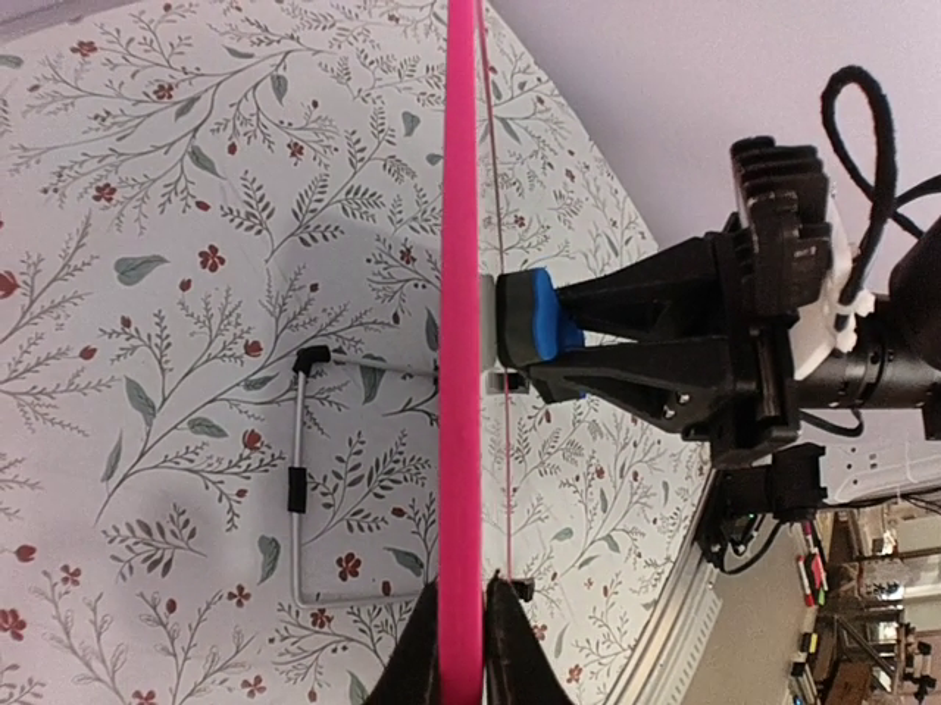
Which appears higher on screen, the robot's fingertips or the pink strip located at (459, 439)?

The pink strip located at (459, 439)

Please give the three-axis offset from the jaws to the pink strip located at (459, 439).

Left by 0.1 cm; up by 4.4 cm; back by 0.3 cm

